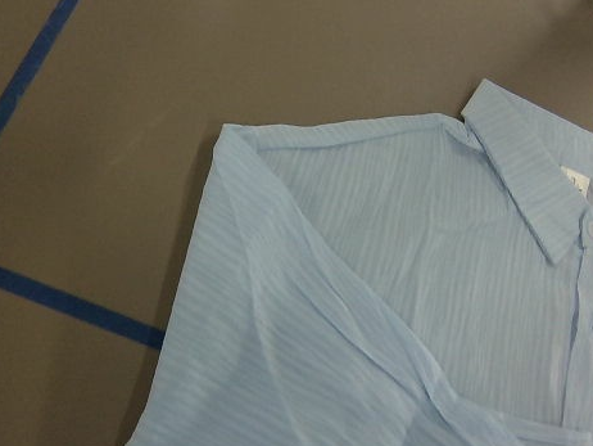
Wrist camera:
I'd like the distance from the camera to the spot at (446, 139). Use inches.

About 16.5 in

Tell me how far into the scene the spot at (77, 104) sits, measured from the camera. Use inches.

About 13.2 in

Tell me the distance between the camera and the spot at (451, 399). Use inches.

About 14.2 in

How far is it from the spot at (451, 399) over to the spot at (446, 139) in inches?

About 6.8 in

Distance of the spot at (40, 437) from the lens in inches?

About 11.1 in

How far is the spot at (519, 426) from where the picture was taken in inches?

About 14.7 in

